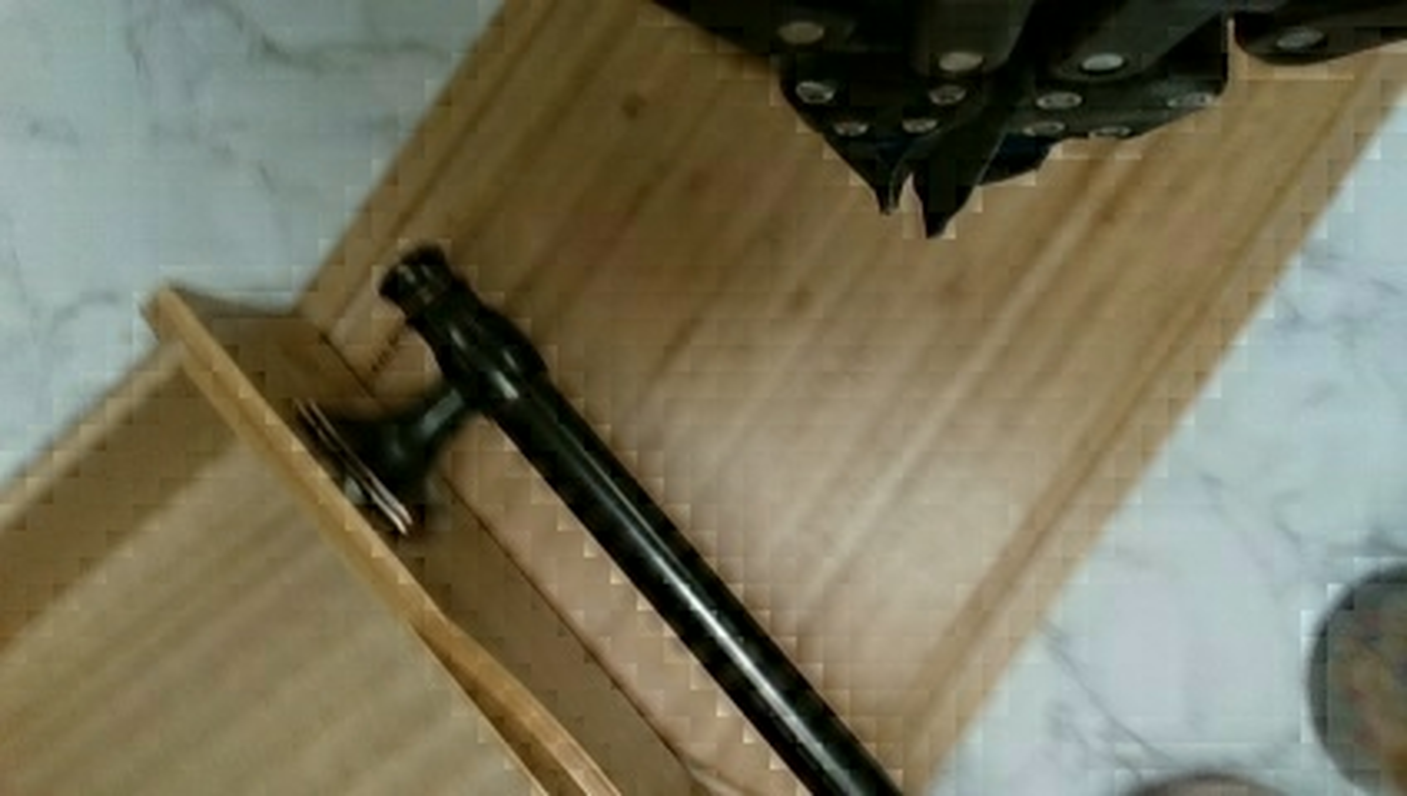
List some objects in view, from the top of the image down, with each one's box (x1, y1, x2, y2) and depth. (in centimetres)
1. wooden cabinet: [0, 0, 1400, 793]; 38.5 cm
2. wooden drawer: [0, 292, 694, 796]; 37.6 cm
3. round brown object: [1307, 567, 1407, 796]; 36.9 cm

